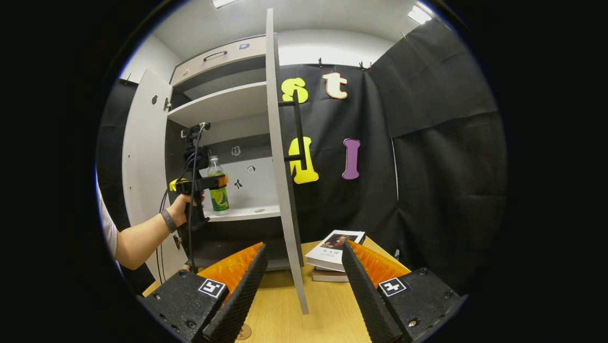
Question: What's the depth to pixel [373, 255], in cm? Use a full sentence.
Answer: From the lens, pixel [373, 255] is about 10.7 cm away.

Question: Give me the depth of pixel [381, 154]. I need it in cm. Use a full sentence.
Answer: The estimated depth of pixel [381, 154] from the camera is 112.1 cm.

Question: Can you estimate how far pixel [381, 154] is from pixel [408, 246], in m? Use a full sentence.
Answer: Measured in 3D, the distance from pixel [408, 246] to pixel [381, 154] is 0.881 m.

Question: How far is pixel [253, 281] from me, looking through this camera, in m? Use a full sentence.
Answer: Along the camera's viewing axis, pixel [253, 281] is 0.087 m out.

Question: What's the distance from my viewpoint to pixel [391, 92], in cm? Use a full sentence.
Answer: Relative to the camera, pixel [391, 92] sits at a depth of 98.9 cm.

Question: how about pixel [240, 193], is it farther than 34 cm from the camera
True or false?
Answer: True.

